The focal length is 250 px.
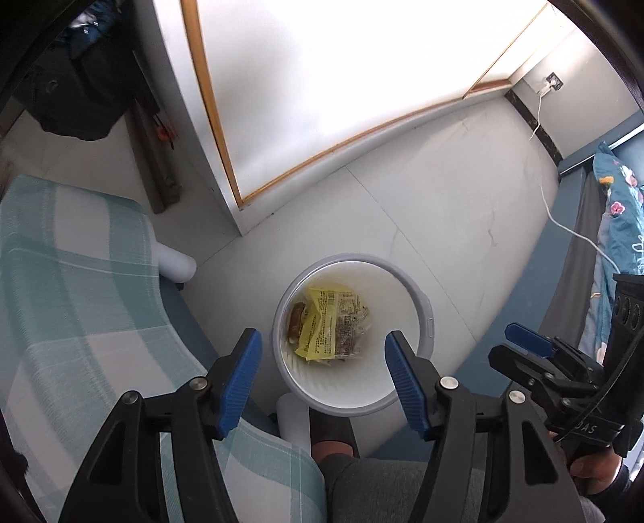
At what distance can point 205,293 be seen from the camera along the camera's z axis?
1.566ft

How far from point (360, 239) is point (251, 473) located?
0.486 metres

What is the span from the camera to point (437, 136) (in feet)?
2.147

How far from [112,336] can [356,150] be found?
0.555m

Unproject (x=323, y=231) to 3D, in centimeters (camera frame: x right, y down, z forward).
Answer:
(0.6, -9.2, 53.7)

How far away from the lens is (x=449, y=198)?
2.018ft

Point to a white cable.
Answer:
[568, 230]

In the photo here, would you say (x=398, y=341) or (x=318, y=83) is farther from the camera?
(x=318, y=83)

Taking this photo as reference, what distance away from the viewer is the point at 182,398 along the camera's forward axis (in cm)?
6.3

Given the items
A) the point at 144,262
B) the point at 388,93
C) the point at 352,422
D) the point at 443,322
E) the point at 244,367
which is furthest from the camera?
the point at 443,322

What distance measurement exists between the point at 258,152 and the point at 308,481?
409mm

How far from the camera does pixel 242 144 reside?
255 mm

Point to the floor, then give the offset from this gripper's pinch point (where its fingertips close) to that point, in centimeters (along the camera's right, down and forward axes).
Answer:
(423,209), offset (26.6, -20.2, 46.1)

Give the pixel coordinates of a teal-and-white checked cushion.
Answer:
[73,290]

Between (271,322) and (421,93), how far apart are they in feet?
1.972

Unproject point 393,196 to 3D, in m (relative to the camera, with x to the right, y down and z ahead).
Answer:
(0.181, -0.193, 0.582)

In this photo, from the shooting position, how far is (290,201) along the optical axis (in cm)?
53.7

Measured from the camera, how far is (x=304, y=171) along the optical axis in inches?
16.98

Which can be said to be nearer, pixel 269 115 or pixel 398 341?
pixel 398 341

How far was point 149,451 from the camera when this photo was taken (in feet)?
0.153

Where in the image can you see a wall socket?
(552,81)

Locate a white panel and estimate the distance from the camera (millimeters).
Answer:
(342, 68), 224 millimeters
